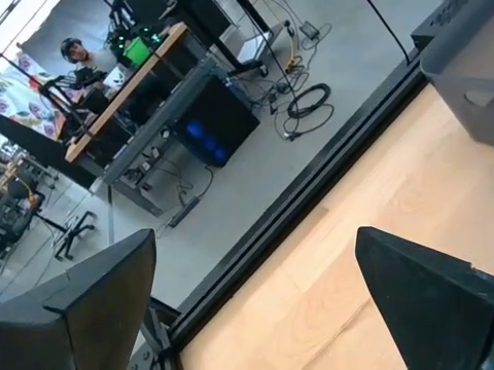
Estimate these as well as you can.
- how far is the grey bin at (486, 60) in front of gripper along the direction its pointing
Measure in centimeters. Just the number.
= 19.1
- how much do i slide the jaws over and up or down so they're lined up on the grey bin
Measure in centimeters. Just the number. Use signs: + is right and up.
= 20.1, 6.2
